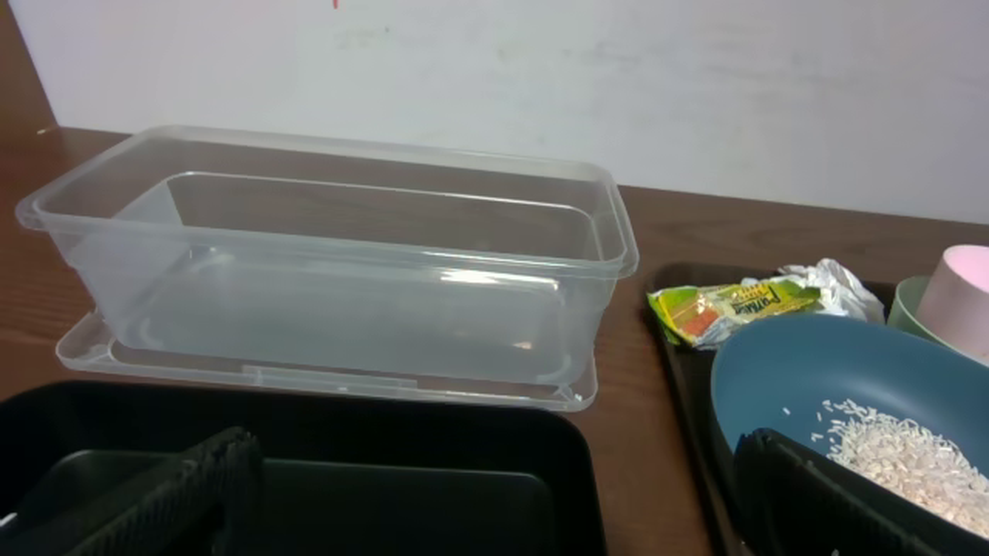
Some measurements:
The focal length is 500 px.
Which is closer to the gripper's fingertips, the rice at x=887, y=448 or the black tray at x=404, y=478? Answer: black tray
Which horizontal direction does the black tray at x=404, y=478 take toward the pink cup in this image, right or left? Answer: right
Would the gripper's fingertips be past the pink cup after a 10 inches push forward? Yes or no? Answer: yes
How should the gripper move sideways to get away from the brown tray at x=688, y=363: to the left or to the right? Answer: left
To reach the pink cup in this image, which way should the rice go vertically? Answer: up
